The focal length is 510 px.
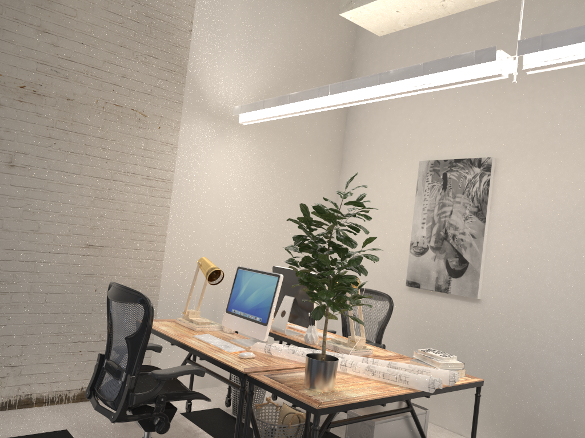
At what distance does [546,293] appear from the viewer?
380 cm

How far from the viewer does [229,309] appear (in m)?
3.40

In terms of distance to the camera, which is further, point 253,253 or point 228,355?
point 253,253

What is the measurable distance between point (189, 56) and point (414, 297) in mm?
2955

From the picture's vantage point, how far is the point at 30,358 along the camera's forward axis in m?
3.70

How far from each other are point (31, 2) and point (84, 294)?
215 centimetres

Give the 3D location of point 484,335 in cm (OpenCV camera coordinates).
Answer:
(157, 89, 414)

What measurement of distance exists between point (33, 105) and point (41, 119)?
10 centimetres

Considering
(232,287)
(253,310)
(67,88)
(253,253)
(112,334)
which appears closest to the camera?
(112,334)

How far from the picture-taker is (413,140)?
4.90 meters

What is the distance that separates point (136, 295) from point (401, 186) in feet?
10.1

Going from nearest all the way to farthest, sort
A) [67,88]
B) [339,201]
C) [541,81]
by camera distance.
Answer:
1. [67,88]
2. [541,81]
3. [339,201]

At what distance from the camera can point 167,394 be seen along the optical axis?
8.70 feet

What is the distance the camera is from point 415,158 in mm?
4858

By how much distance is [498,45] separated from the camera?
14.2 ft

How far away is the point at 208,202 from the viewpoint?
4573mm

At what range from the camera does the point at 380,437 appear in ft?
9.58

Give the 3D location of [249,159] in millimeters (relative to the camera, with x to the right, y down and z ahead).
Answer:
(-411, -644, 4831)

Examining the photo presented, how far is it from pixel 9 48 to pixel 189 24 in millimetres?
1459

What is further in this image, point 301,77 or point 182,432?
point 301,77

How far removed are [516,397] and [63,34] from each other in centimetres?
436

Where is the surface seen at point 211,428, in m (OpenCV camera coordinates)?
(-0.60, 1.49, 3.73)

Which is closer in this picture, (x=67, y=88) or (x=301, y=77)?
(x=67, y=88)
